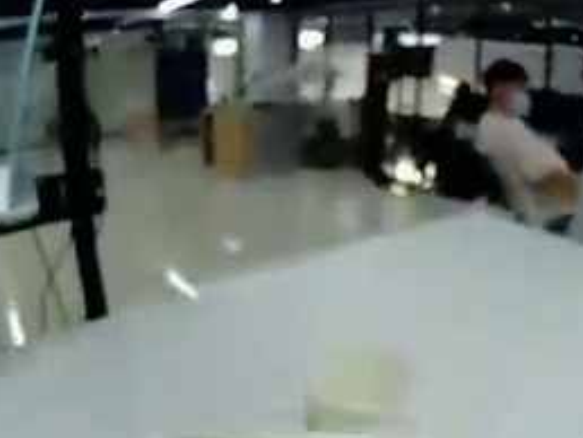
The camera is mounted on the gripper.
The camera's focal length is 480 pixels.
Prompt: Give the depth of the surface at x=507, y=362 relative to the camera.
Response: 44.4 cm

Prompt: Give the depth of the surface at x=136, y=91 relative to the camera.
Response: 551.4 cm

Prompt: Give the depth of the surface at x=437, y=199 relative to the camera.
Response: 456.4 cm

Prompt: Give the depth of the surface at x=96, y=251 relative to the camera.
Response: 65.6 cm

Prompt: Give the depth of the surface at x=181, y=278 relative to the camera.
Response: 283.3 cm

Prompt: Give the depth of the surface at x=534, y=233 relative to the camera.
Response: 89.5 cm

